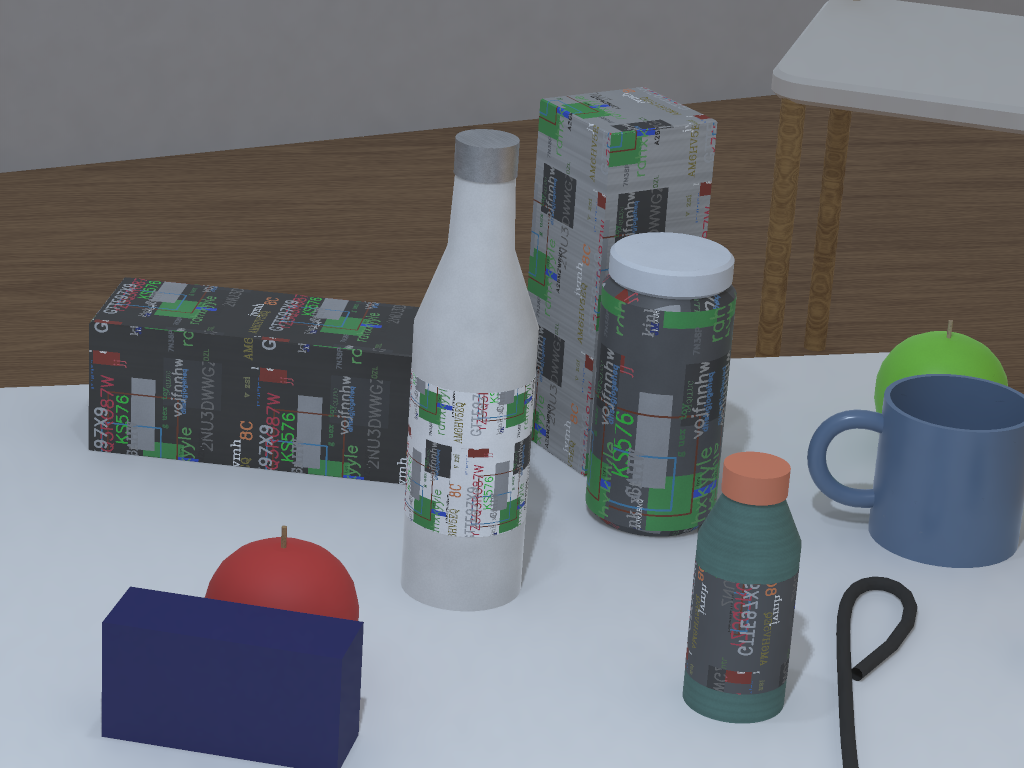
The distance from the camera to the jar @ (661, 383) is 1.40 m.
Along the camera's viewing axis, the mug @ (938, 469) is 1.41 m out.
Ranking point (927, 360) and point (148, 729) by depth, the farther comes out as point (927, 360).
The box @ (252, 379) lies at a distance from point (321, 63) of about 2.78 m.
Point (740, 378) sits 1.65 m from the camera.
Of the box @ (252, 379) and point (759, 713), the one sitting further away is the box @ (252, 379).
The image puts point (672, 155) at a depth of 1.46 m.
